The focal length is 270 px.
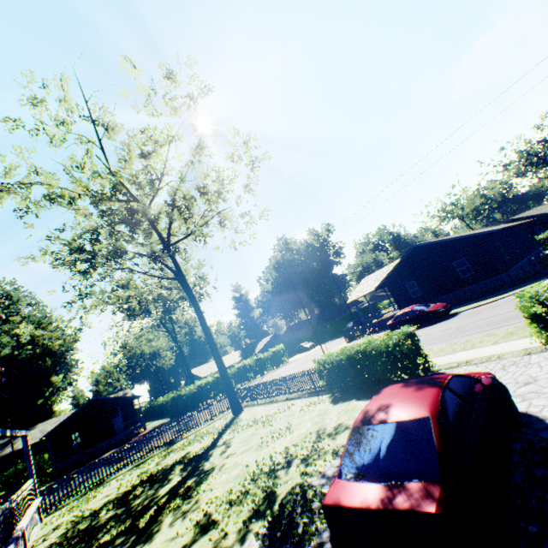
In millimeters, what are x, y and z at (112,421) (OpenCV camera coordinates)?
(-23562, 21562, 40000)

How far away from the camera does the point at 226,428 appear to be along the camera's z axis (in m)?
16.0

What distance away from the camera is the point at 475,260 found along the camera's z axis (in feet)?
79.0

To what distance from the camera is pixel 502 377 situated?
7418mm

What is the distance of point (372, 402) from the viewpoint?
15.9ft

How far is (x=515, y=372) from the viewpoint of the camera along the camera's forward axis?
734 cm

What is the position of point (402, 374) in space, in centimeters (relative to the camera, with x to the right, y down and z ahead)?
(529, 413, 1125)

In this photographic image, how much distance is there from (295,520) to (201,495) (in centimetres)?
445

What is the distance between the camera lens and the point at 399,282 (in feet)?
97.0

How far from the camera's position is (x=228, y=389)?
64.7ft

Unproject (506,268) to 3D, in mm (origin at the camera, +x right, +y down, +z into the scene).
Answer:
(19488, -467, 22969)

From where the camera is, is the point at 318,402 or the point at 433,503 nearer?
the point at 433,503

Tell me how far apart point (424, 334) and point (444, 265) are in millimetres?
11221

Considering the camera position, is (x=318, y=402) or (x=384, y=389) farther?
(x=318, y=402)

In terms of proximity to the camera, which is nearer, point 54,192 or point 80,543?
point 80,543

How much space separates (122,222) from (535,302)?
2203cm

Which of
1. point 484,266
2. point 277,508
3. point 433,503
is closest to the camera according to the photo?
point 433,503

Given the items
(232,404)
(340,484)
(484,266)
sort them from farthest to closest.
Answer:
(484,266) → (232,404) → (340,484)

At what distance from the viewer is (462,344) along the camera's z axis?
1159 centimetres

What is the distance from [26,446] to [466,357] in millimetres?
21347

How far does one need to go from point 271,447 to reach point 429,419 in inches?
310

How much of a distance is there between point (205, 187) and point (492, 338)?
1794cm

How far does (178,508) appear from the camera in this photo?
27.0 ft
